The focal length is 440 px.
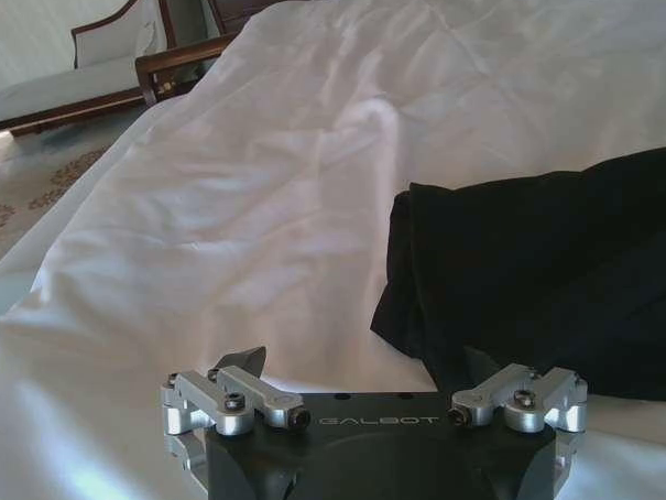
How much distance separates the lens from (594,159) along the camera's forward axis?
34.2 centimetres

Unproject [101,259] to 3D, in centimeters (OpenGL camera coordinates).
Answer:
(-17.6, -0.7, -33.4)

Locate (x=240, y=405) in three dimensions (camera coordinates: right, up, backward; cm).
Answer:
(-2.7, -4.6, -12.7)

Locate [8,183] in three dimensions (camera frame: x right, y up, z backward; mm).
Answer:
(-1982, 406, -2678)

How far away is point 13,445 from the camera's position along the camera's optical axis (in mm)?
211

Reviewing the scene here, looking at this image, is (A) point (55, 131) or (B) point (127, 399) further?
(A) point (55, 131)

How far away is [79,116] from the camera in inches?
124.12

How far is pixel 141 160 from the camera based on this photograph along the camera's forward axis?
0.468 m

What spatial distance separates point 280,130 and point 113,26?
3305 mm

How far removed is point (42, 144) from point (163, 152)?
3.406m

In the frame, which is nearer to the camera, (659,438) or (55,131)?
(659,438)

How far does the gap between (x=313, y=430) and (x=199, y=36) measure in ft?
10.758

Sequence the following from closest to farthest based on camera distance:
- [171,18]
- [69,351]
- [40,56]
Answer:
[69,351]
[171,18]
[40,56]

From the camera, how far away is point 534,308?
0.233 metres

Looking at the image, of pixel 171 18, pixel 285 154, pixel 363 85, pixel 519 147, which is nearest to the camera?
pixel 519 147

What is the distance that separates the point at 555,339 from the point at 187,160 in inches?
15.26

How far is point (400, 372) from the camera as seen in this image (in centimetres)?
23.8

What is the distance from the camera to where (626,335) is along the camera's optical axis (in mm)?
211

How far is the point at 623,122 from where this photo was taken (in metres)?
0.371

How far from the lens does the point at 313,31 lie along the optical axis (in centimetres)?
104.2

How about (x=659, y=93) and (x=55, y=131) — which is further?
(x=55, y=131)

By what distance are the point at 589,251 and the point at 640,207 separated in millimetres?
48

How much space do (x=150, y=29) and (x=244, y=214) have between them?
287.4 centimetres
